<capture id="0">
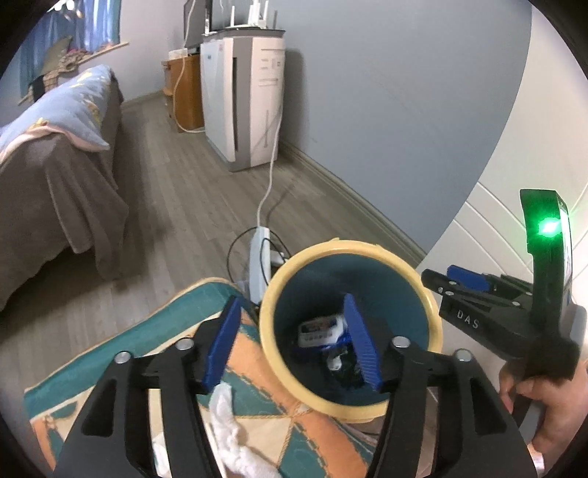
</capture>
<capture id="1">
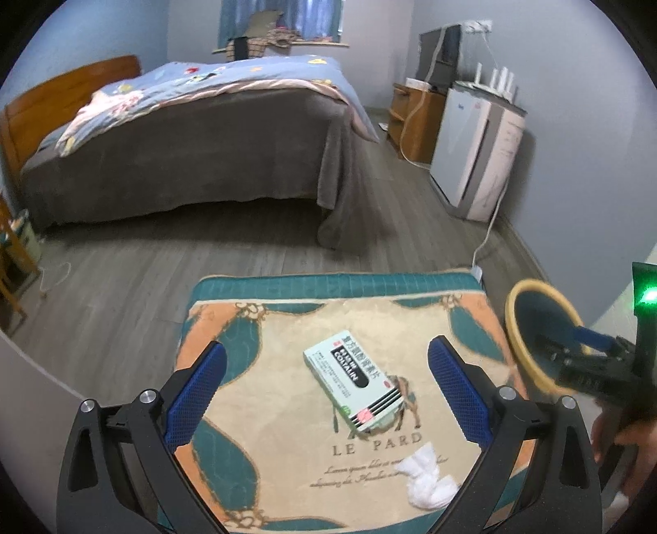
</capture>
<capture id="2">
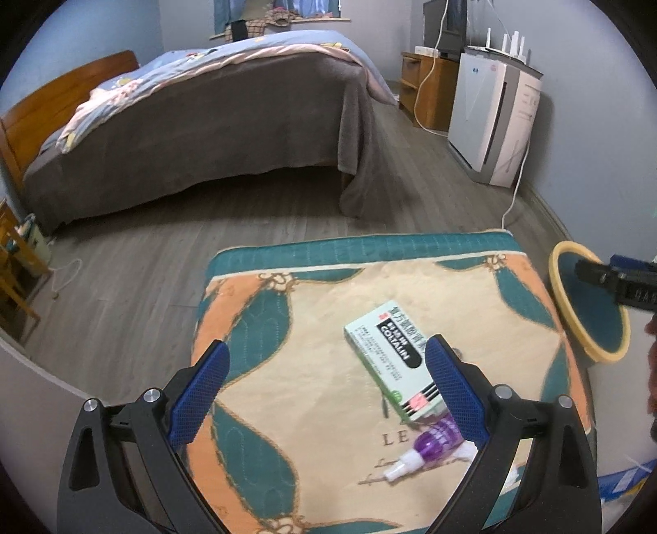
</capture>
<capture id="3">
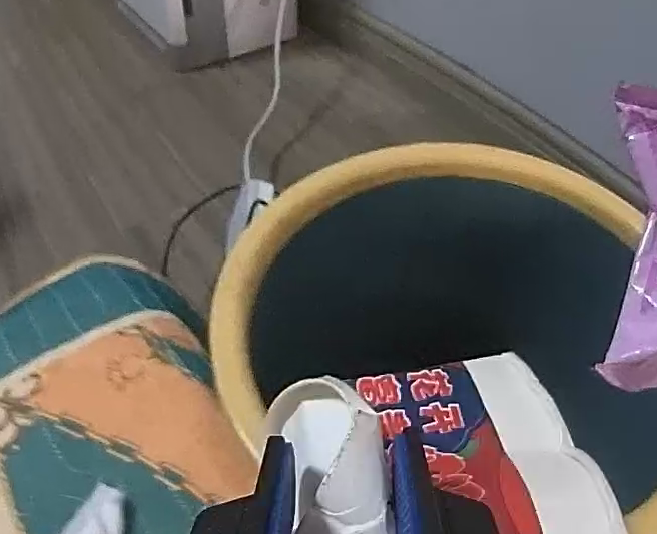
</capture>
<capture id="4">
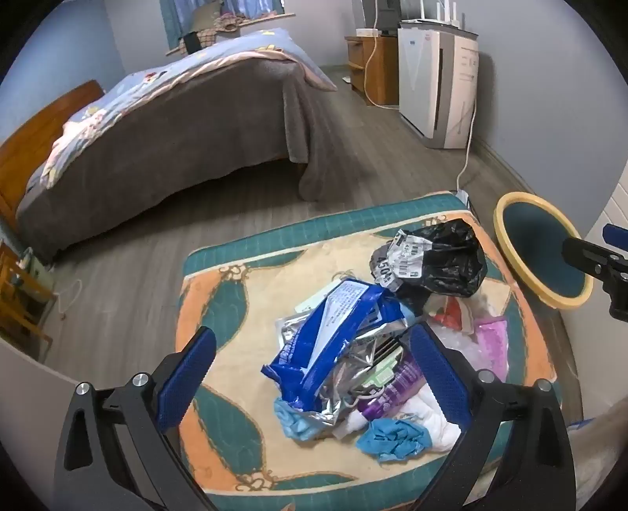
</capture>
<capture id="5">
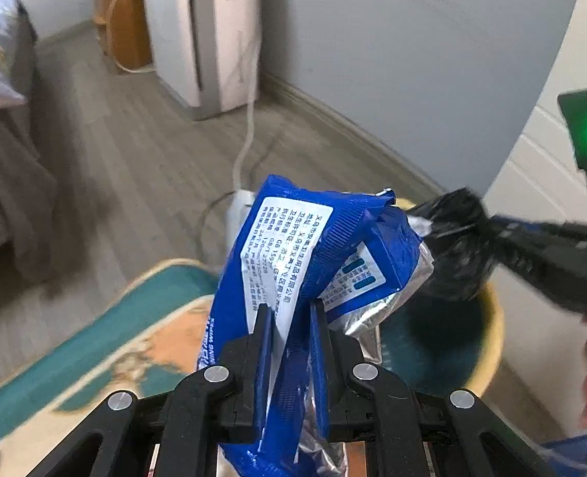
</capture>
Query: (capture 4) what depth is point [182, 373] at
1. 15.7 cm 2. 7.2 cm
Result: 2
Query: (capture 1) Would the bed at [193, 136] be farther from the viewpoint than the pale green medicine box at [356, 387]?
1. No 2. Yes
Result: 2
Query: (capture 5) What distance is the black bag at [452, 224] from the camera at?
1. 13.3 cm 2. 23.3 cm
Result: 2
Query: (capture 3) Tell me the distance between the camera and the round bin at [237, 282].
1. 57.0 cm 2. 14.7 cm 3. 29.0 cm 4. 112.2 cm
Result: 3
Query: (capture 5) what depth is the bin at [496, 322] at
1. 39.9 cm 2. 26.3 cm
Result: 2
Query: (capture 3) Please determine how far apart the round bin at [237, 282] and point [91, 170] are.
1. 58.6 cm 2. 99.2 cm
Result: 1
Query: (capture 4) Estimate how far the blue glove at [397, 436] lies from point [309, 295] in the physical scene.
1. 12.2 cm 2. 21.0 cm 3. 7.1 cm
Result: 2
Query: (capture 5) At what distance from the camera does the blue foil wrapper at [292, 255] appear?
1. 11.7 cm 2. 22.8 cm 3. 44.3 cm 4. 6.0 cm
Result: 1
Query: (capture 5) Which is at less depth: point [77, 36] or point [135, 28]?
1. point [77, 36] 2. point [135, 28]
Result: 2
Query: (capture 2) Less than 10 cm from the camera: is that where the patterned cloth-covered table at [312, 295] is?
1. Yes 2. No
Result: 2
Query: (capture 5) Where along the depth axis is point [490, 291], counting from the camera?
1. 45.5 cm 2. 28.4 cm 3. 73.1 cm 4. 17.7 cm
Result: 2
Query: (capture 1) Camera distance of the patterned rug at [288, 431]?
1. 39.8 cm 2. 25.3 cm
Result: 2
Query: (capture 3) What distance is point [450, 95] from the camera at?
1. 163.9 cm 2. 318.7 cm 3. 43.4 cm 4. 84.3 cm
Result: 4
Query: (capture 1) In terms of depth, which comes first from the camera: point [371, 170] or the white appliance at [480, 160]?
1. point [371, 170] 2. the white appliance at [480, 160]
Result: 2
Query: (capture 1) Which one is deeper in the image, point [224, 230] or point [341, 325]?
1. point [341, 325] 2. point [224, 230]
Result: 2
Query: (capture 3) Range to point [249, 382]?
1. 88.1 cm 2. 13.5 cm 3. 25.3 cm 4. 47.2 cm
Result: 3
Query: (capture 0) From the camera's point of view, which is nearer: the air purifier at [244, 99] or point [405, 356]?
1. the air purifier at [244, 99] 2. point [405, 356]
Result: 2
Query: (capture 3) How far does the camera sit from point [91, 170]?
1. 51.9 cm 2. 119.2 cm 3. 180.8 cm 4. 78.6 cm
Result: 4
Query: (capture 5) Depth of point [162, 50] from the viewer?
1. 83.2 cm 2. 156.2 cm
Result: 1
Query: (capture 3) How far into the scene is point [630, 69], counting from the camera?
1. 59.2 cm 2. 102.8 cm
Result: 1
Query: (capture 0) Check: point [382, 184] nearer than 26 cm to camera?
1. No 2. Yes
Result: 1
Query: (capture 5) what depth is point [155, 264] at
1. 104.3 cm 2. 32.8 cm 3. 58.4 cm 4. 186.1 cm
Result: 3
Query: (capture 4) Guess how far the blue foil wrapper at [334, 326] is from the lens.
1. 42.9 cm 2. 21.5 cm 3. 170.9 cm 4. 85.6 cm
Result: 2
